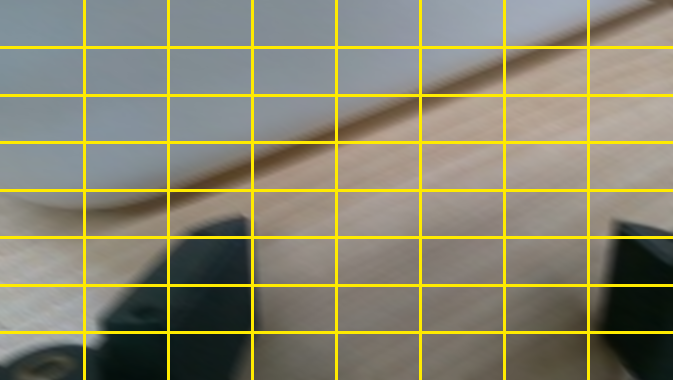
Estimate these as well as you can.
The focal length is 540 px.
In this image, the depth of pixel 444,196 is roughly 12.1 centimeters.
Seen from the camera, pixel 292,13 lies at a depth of 9.3 centimeters.
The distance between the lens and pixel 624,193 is 11.8 centimeters.
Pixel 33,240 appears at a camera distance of 12.0 centimeters.
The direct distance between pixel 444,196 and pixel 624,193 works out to 4.2 centimeters.
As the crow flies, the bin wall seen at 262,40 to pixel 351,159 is 4.1 centimeters.
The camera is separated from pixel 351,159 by 12.8 centimeters.
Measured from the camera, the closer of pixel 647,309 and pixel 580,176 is pixel 647,309.
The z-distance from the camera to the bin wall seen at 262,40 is 9.5 centimeters.
